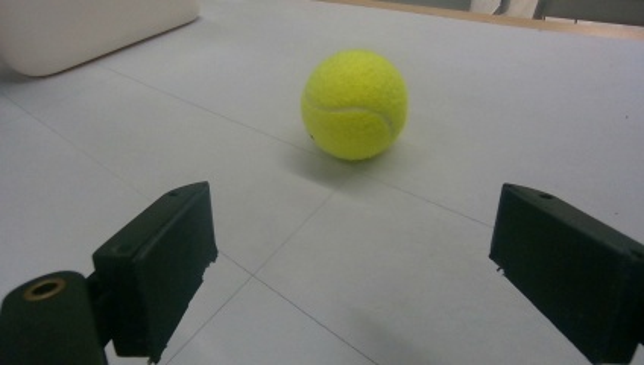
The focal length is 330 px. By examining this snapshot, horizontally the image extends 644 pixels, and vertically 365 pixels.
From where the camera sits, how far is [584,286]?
0.217 ft

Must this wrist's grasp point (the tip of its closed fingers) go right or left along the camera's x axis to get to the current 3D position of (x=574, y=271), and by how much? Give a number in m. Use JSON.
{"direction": "right", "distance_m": 0.044}

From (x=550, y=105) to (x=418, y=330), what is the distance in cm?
21.4

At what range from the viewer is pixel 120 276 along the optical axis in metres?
0.061

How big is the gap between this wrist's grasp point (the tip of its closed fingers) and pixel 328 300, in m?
0.062

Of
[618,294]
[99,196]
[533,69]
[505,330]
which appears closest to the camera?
[618,294]

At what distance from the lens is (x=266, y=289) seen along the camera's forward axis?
15.8 cm

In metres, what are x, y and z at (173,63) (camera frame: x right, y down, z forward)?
(-0.166, -0.133, 0.369)

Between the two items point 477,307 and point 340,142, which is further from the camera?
point 340,142

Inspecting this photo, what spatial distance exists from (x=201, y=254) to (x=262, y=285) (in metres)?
0.080

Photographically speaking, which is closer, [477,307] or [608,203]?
[477,307]

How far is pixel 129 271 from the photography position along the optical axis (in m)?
0.060

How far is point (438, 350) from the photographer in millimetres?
133

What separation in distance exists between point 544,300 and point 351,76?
0.450 feet

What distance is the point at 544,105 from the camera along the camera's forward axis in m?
0.253

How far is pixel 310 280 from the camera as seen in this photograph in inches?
6.29

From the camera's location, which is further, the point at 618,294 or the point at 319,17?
the point at 319,17

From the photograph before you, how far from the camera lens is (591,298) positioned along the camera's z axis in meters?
0.065

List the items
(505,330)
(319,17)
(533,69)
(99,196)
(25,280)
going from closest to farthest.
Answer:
(505,330) < (25,280) < (99,196) < (533,69) < (319,17)

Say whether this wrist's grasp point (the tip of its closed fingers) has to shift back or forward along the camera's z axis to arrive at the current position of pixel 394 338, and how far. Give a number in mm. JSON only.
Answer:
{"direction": "forward", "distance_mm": 25}

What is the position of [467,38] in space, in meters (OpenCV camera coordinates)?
(0.157, -0.155, 0.355)

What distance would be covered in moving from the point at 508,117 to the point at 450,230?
0.123m

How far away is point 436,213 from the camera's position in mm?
184

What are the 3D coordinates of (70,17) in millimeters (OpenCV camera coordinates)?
(-264, -173, 345)

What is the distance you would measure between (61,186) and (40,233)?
4.3 cm

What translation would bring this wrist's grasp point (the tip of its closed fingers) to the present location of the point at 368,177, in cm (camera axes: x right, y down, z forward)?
(2.1, -1.0, 9.7)

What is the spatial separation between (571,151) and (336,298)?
183 mm
